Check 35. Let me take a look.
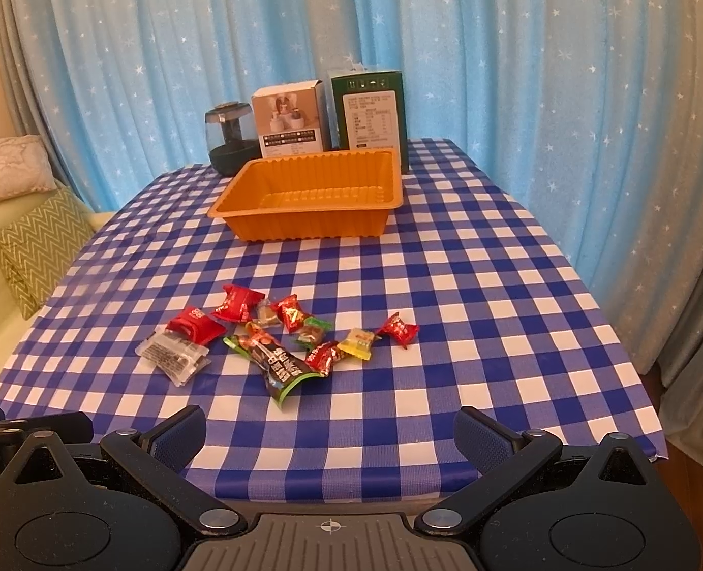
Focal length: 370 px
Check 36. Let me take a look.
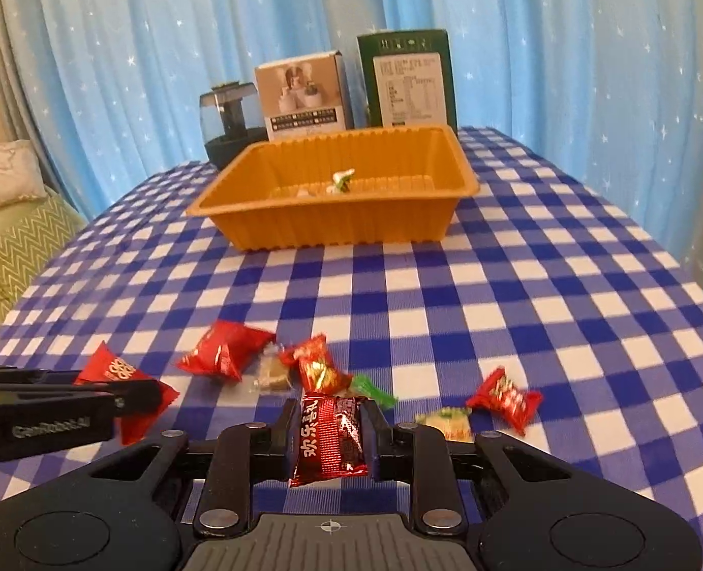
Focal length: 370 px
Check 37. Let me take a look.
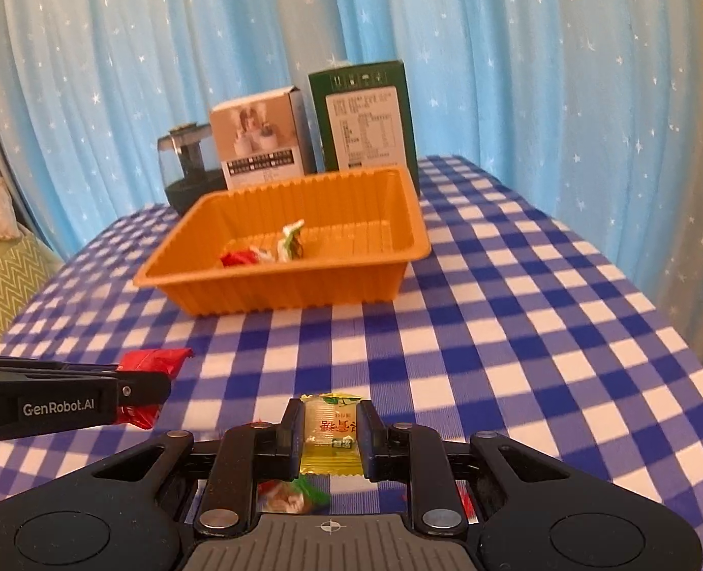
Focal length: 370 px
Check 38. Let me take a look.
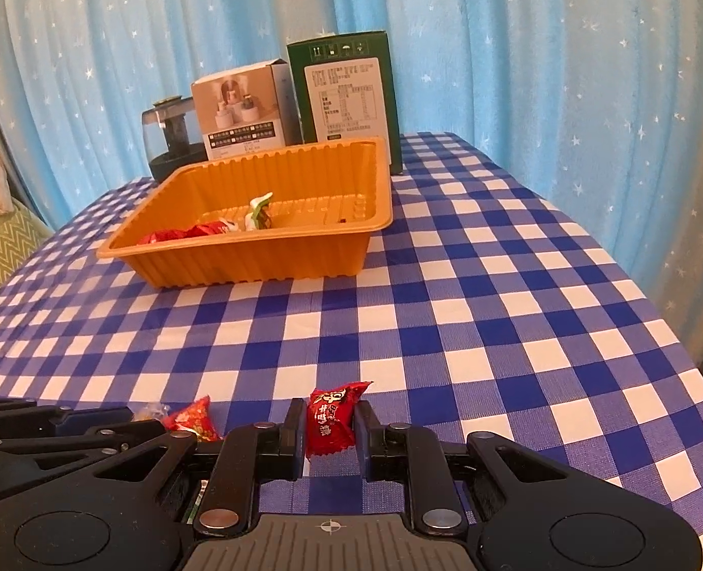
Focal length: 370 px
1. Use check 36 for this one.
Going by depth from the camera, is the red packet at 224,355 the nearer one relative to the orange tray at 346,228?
Yes.
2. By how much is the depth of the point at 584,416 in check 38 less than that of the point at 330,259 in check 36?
0.169 meters.
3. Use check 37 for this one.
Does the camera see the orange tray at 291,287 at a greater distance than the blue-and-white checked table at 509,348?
Yes.
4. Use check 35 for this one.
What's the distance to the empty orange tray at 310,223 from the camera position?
Around 0.517 meters.
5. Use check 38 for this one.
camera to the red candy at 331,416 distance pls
Around 0.129 meters.
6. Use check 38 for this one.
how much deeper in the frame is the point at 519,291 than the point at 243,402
Around 0.058 meters.
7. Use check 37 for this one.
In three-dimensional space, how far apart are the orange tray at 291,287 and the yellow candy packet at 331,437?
Around 0.222 meters.
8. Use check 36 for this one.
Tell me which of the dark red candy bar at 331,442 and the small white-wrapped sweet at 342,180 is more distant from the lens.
The small white-wrapped sweet.
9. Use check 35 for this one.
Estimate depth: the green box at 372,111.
Around 0.638 meters.
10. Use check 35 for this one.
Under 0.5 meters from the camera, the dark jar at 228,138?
No.
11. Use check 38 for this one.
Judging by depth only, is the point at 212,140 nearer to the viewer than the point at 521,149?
Yes.
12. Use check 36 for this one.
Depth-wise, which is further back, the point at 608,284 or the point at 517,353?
The point at 608,284.
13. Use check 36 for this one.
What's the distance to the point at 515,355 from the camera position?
Around 0.228 meters.
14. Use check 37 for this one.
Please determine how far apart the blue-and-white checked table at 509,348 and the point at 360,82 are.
Around 0.372 meters.
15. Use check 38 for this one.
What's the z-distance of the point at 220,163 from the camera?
Around 0.444 meters.
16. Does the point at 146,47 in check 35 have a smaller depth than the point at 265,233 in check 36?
No.
